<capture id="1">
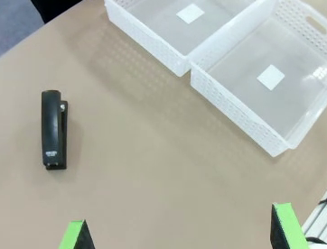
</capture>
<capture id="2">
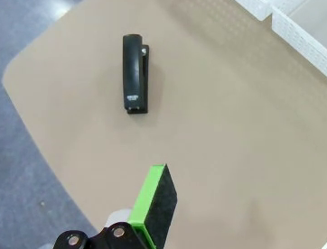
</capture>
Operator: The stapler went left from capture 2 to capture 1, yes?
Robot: yes
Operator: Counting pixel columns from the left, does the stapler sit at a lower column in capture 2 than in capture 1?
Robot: no
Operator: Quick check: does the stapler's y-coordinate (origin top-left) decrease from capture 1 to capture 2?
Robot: yes
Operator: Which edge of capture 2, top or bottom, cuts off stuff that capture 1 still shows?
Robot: top
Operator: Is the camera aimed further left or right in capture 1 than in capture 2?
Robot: right
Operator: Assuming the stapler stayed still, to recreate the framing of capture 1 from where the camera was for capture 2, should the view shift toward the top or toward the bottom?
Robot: toward the top
